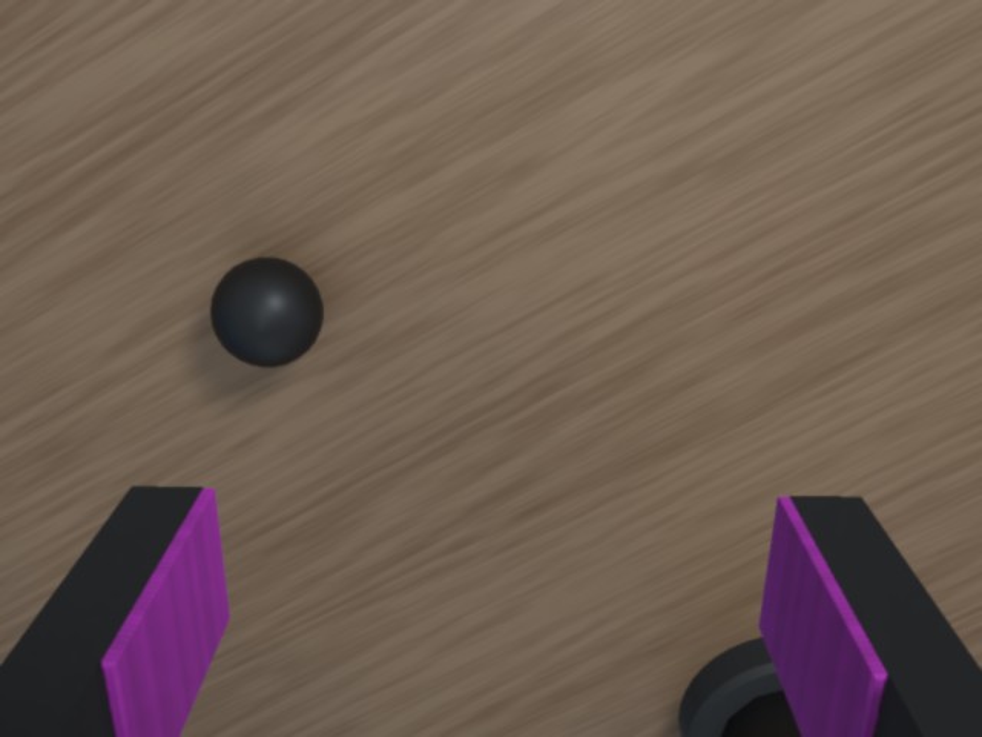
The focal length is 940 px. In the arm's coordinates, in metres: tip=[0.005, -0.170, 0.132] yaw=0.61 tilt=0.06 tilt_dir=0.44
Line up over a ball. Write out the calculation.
Ball: pixel (267, 312)
Spot straight below the gripper: (465, 210)
Offset right in the image: about -0.068 m
Offset up in the image: about -0.026 m
Image right, in the arm's axes = (cos(yaw), sin(yaw)) = (cos(0.61), sin(0.61)) = (0.820, 0.573)
Image up, in the arm's axes = (-sin(yaw), cos(yaw)) = (-0.573, 0.820)
Move = offset right * image right + offset up * image up = -0.068 * (0.820, 0.573) + (-0.026) * (-0.573, 0.820) = (-0.041, -0.060) m
Goal = tip + move = (0.005, -0.170) + (-0.041, -0.060) = (-0.036, -0.230) m
Length of the move = sqrt((-0.041)^2 + (-0.060)^2) = 0.073 m
Lined up before moving (within 0.02 m)? 0.073 >= 0.02, so no
